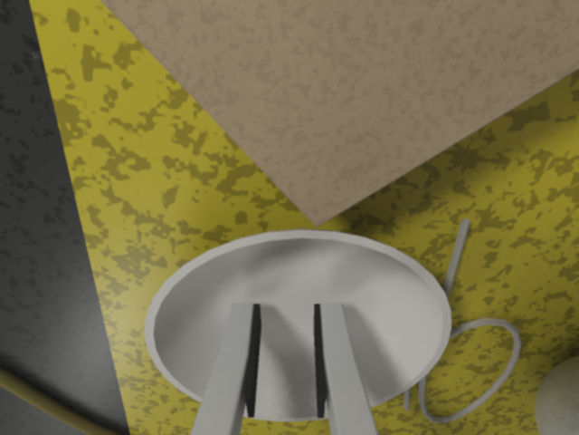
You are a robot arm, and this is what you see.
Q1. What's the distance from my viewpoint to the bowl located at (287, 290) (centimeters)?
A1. about 15.7 cm

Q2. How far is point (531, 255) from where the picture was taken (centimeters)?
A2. about 15.5 cm

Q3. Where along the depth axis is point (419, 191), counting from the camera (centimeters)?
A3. about 13.6 cm

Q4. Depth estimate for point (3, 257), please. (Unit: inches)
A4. about 5.9 in

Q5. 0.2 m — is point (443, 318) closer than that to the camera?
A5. yes

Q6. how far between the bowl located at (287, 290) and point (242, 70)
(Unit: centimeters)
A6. about 9.2 cm

